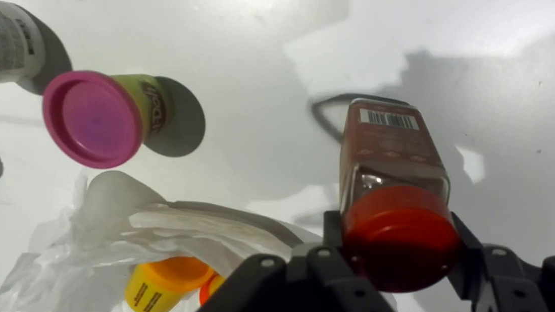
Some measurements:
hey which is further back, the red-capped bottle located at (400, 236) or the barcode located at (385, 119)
Farther: the barcode
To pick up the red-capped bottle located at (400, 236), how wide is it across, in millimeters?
The red-capped bottle located at (400, 236): about 44mm.
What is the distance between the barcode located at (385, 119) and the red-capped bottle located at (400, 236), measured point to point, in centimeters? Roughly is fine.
Just about 7cm.
